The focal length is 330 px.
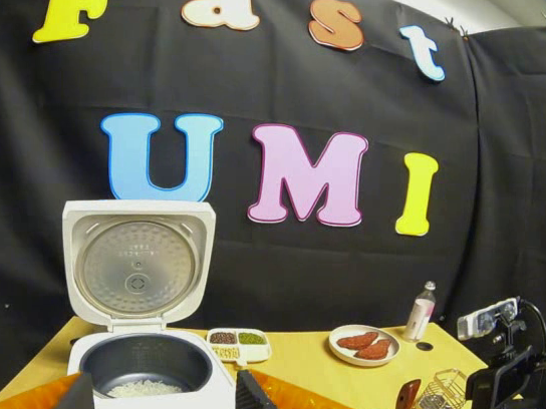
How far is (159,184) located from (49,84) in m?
0.47

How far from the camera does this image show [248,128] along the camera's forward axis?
2.868 feet

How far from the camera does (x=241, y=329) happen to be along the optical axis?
803 mm

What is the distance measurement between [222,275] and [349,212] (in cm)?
43.8

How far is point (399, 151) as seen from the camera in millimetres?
1009

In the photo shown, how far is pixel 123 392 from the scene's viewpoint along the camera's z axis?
15.81 inches

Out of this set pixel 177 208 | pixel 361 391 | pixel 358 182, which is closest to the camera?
pixel 177 208

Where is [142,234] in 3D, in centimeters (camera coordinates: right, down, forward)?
(-19.5, 5.0, 44.9)

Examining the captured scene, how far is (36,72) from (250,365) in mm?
1058

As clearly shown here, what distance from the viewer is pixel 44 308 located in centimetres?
71.8

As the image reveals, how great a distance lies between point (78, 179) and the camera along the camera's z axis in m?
0.75

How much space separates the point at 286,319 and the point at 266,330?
0.234 ft

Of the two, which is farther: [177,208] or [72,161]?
[72,161]

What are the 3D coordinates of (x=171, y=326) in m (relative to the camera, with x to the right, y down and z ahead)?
(-0.271, 0.396, 0.818)

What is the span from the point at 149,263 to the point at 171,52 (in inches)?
27.37

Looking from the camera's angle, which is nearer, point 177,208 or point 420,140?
point 177,208

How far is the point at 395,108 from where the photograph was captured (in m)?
1.00

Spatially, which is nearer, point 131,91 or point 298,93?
point 131,91

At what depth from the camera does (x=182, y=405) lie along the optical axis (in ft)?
0.94

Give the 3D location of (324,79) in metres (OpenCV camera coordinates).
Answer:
(0.188, -0.428, 0.926)

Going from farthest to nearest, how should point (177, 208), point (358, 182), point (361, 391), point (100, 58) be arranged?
point (358, 182), point (100, 58), point (361, 391), point (177, 208)

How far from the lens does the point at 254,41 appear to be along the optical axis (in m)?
0.87

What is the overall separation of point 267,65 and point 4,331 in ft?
4.05
